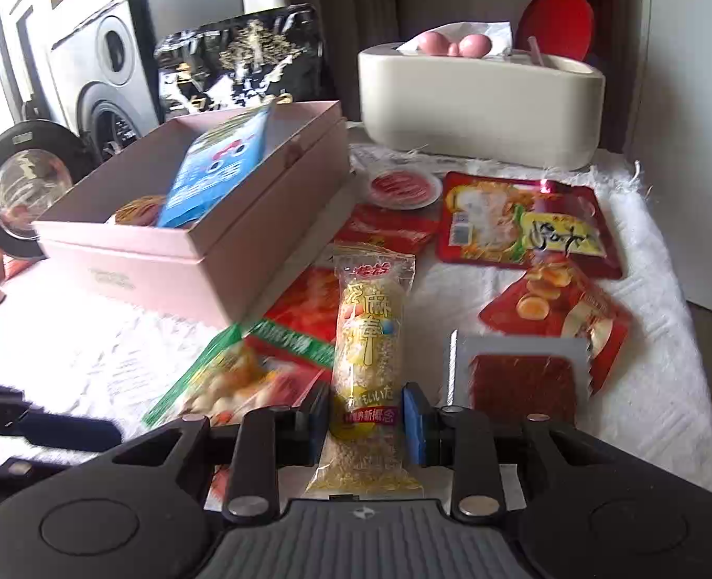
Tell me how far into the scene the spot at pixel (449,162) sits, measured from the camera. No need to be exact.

327 millimetres.

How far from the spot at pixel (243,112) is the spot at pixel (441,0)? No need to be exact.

547 millimetres.

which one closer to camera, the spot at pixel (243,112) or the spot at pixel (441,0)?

The spot at pixel (243,112).

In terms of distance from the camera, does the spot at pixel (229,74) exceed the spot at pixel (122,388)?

Yes.

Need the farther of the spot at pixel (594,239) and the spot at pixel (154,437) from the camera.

The spot at pixel (594,239).

